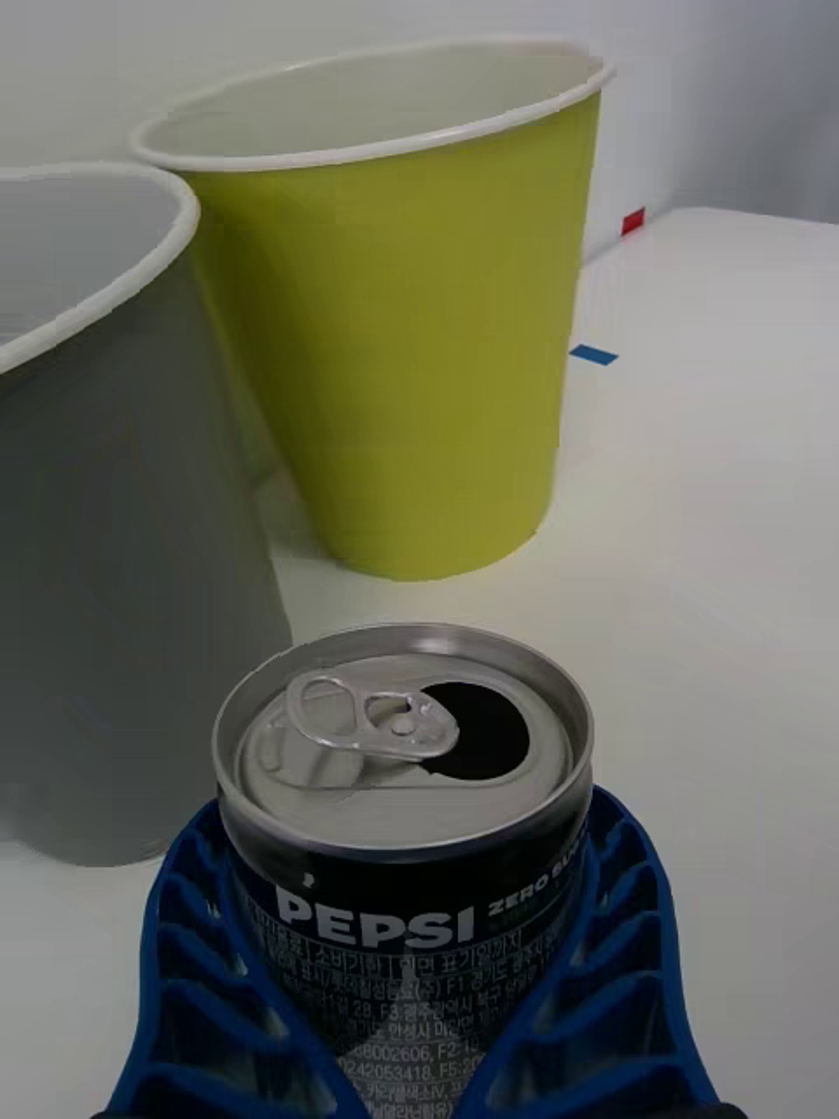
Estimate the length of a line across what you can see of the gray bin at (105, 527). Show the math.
Actual size ~ 27.1 cm
Edges: (145, 168), (145, 855)
Apparent size = 855 - 168 = 687 px
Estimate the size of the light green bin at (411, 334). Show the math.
Actual size ~ 26.1 cm
Edges: (345, 54), (552, 490)
Apparent size = sqrt((552 - 345)**2 + (490 - 54)**2) = 483 px
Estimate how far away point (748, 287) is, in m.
0.60
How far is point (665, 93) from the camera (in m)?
0.65
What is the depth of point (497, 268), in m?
0.28
